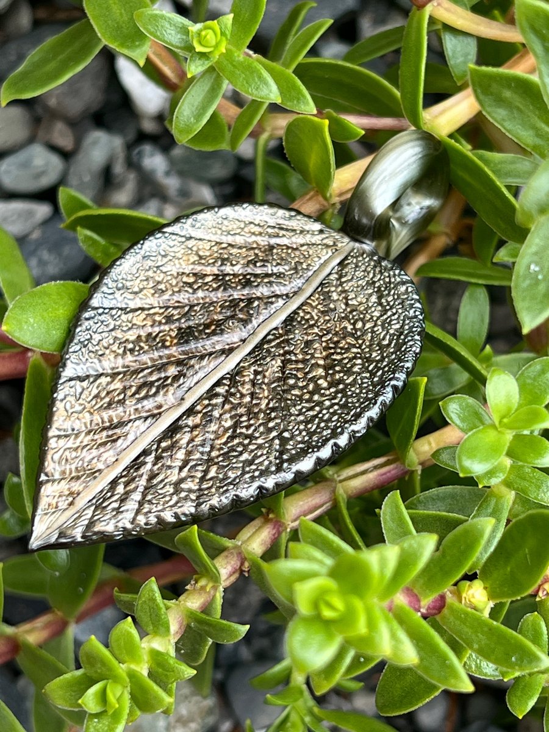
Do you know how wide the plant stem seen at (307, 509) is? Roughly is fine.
3 millimetres
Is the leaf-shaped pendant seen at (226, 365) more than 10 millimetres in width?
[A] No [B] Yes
[B] Yes
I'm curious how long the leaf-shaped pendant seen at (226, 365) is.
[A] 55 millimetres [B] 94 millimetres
[A] 55 millimetres
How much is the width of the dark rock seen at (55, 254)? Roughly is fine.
9 millimetres
